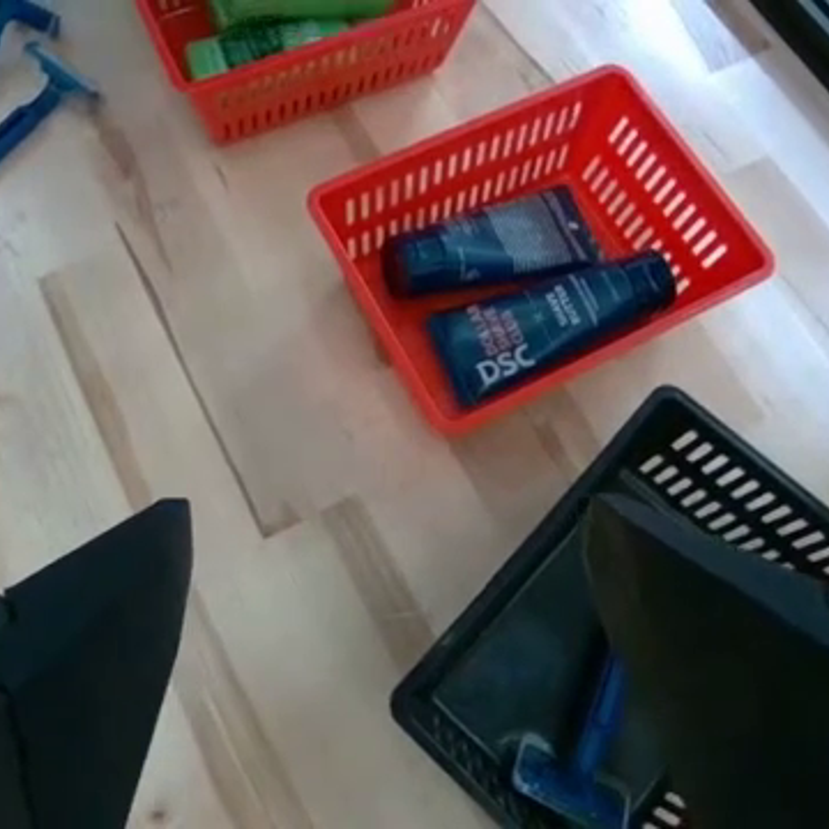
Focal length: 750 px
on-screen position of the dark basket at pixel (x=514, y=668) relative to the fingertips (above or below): below
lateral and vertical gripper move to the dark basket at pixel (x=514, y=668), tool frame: 0.058 meters right and 0.138 meters down
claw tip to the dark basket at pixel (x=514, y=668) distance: 0.205 meters
